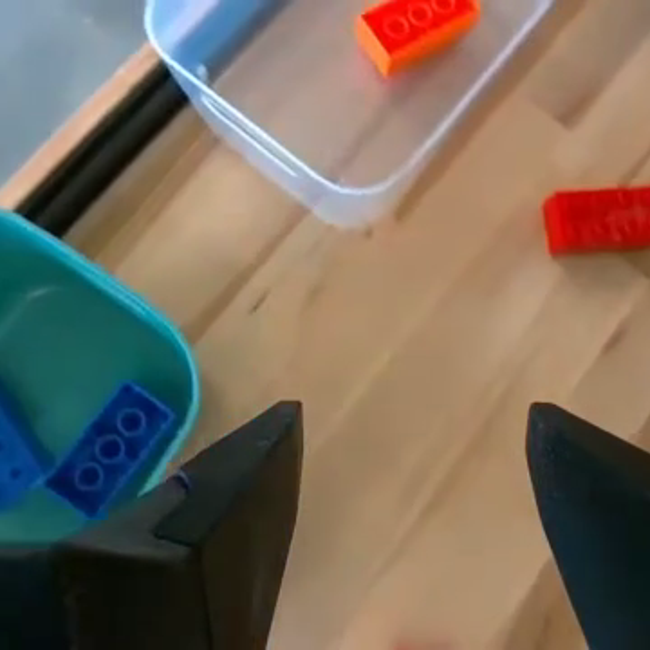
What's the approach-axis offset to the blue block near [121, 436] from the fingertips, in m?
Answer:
0.158 meters
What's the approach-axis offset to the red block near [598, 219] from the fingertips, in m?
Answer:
0.233 meters
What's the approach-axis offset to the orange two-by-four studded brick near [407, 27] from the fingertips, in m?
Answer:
0.272 meters
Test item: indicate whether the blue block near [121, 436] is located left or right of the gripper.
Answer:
Left
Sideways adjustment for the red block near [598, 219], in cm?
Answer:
Right: 11.6 centimeters
